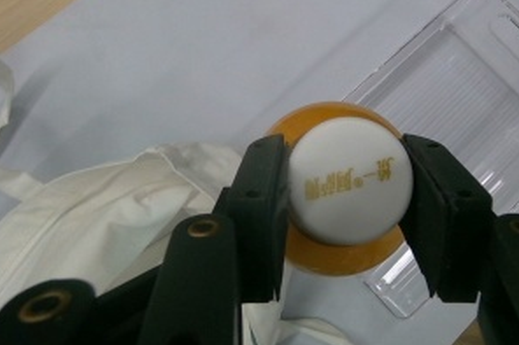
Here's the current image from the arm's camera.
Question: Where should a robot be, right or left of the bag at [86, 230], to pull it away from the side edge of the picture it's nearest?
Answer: right

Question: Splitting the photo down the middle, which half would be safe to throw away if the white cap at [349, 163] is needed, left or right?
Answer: left

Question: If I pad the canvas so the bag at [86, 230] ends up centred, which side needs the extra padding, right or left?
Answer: left

